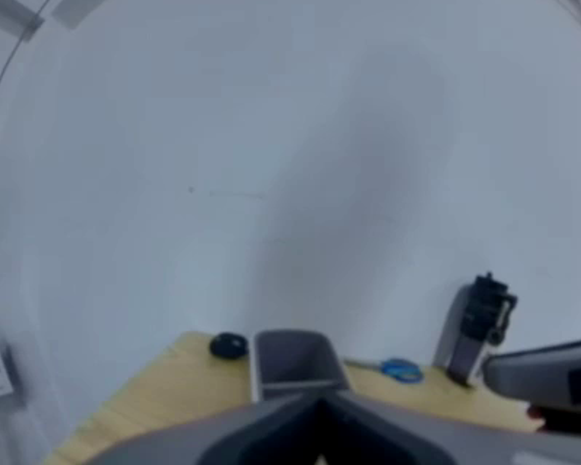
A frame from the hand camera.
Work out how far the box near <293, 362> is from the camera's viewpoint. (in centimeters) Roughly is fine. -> roughly 22cm
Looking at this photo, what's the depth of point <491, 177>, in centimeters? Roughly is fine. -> roughly 32cm
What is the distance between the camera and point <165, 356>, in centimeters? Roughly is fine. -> roughly 27cm
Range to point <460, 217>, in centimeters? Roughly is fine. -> roughly 33cm
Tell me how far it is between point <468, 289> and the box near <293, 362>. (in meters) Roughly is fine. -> roughly 0.35m
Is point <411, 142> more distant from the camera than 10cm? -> yes
